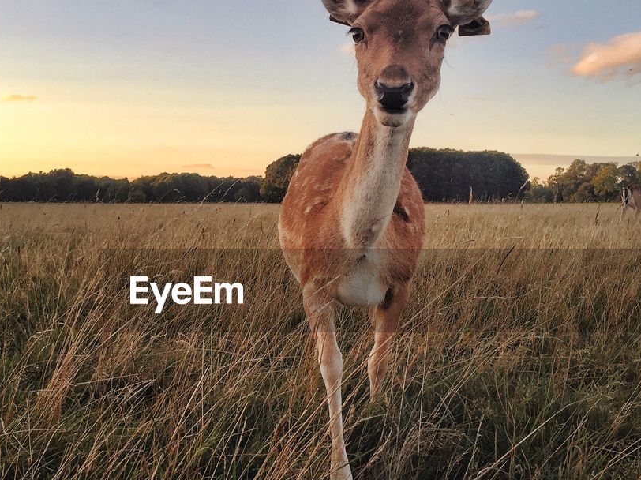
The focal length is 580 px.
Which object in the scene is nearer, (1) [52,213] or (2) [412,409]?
(2) [412,409]

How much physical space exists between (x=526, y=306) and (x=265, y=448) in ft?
11.8

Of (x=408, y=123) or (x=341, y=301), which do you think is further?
(x=341, y=301)

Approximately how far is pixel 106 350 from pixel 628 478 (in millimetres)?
2938

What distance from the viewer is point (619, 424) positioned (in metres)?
3.26

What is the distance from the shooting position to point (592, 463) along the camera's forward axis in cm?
290

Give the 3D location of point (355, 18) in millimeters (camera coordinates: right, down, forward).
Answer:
(201, -1358, 3756)

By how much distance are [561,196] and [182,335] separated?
150 ft

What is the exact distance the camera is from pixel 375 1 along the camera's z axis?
3.70 metres

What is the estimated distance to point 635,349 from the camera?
465 cm

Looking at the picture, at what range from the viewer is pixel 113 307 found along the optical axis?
15.0 feet

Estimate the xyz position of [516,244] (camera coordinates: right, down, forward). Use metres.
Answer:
(2.54, 0.08, 7.97)

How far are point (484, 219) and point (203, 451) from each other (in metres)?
11.1

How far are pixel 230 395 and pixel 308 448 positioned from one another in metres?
0.50

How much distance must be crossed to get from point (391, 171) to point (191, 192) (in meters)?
17.6

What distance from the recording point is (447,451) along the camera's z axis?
9.84 feet

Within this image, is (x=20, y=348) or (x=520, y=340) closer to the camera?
(x=20, y=348)

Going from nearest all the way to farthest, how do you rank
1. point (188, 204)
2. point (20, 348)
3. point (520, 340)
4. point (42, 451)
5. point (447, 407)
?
point (42, 451) < point (447, 407) < point (20, 348) < point (520, 340) < point (188, 204)

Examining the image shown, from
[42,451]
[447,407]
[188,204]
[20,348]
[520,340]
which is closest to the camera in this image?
[42,451]

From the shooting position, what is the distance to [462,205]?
1682 centimetres

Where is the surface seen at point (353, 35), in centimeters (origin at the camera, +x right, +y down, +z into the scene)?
(18, -122, 364)

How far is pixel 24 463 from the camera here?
2.37 meters

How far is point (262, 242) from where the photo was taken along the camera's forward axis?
740 cm
